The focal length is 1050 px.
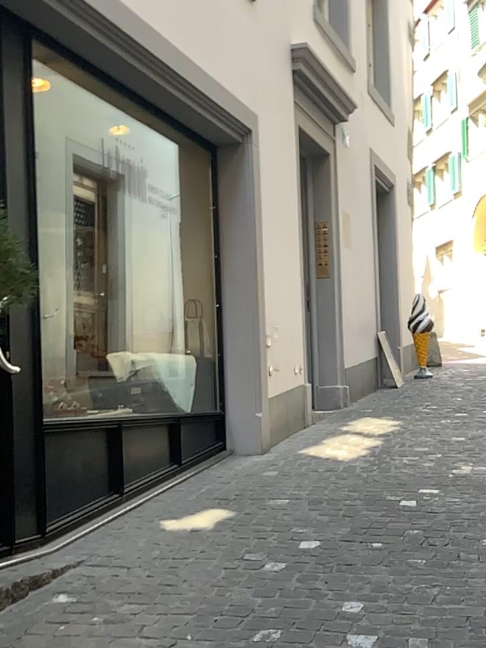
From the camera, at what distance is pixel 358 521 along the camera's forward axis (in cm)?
480

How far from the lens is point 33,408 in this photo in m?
4.56

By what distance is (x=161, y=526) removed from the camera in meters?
4.88

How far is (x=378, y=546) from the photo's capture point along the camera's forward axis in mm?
4377

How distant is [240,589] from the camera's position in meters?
3.88

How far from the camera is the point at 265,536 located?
462 centimetres
